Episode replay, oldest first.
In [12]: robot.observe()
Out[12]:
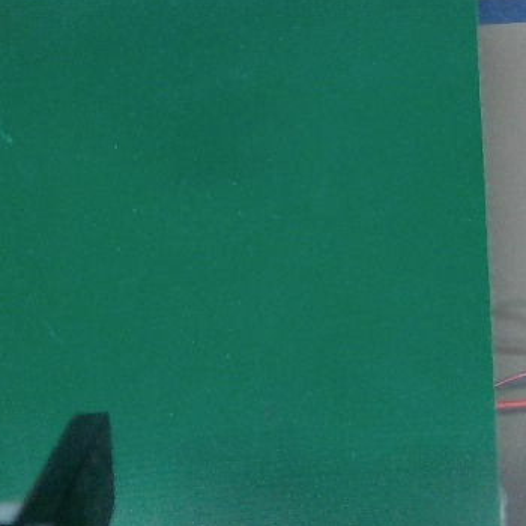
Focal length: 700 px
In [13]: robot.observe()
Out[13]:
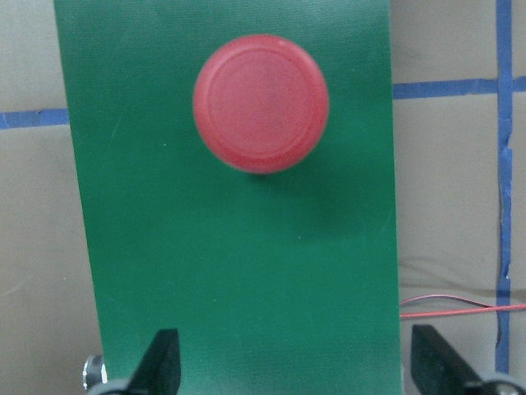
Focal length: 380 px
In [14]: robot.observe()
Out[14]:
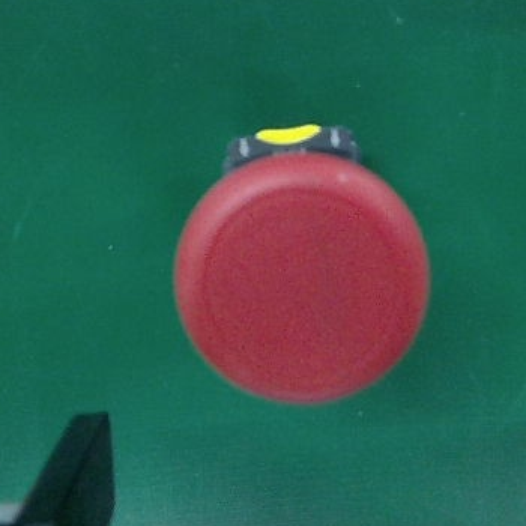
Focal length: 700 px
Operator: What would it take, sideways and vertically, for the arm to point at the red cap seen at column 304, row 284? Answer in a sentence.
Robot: Shift it 0.4 cm to the left and 3.7 cm up.
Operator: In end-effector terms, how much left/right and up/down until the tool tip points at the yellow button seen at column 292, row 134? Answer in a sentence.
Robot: I'd say 0.6 cm to the left and 6.6 cm up.
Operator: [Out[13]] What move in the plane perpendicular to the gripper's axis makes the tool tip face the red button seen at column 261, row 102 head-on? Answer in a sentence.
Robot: It needs 1.3 cm to the left and 9.4 cm up.
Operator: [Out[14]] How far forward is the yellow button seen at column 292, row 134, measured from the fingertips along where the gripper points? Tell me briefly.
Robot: 1.4 cm along the approach axis.
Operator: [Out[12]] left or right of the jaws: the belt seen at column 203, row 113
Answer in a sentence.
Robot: I'd say left.
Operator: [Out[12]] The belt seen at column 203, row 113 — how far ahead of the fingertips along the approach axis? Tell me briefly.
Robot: 3.3 cm along the approach axis.
